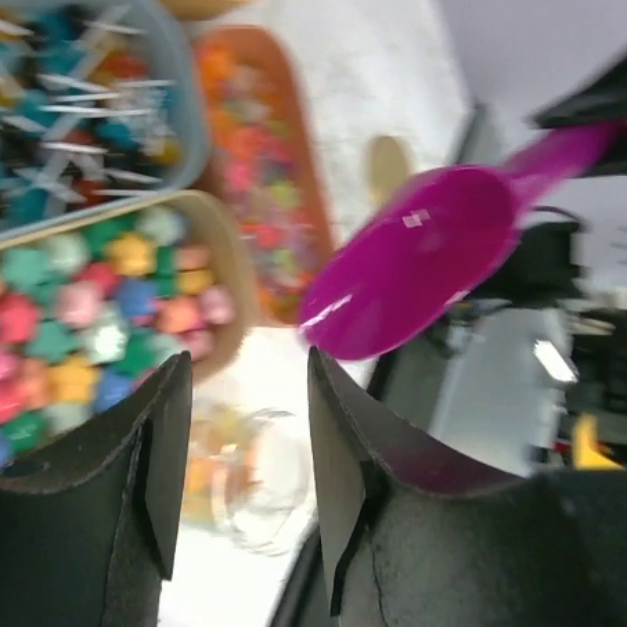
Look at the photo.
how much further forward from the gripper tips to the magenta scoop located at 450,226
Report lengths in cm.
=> 10.6cm.
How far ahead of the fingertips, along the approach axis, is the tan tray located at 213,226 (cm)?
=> 15.4cm.
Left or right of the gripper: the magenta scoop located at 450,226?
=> Right.
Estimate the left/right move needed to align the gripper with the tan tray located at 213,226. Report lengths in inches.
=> 0.8in left.
